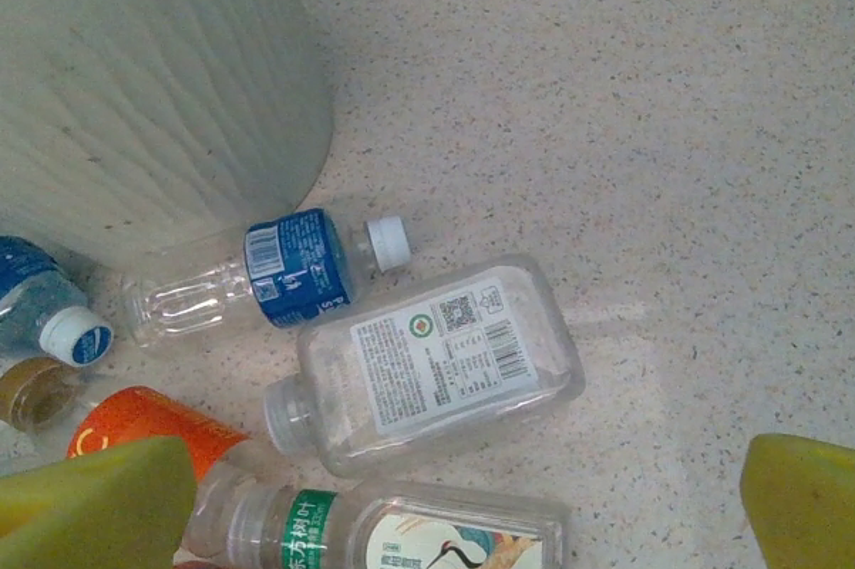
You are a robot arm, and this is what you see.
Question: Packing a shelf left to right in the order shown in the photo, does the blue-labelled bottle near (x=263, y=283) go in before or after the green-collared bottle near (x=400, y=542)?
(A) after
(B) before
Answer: (B) before

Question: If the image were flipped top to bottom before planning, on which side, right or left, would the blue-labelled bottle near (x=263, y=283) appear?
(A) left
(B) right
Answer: (A) left

